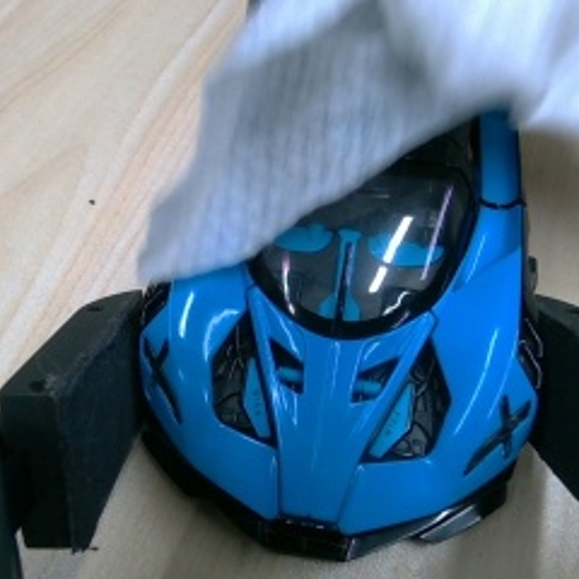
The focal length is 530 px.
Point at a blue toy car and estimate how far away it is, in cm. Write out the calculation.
Position in the image: (338, 355)
Edges: (297, 224), (458, 530)
Apparent size = √((458 − 297)² + (530 − 224)²) = 346 px
Physical size ≈ 5.4 cm
Depth = focal length × physical size / apparent size = 530 × 5.4 / 346 = 8.3 cm
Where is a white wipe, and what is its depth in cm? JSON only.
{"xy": [348, 78], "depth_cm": 8.3}
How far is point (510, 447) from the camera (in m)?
0.077
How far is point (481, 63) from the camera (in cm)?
7.2
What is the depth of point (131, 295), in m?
0.089
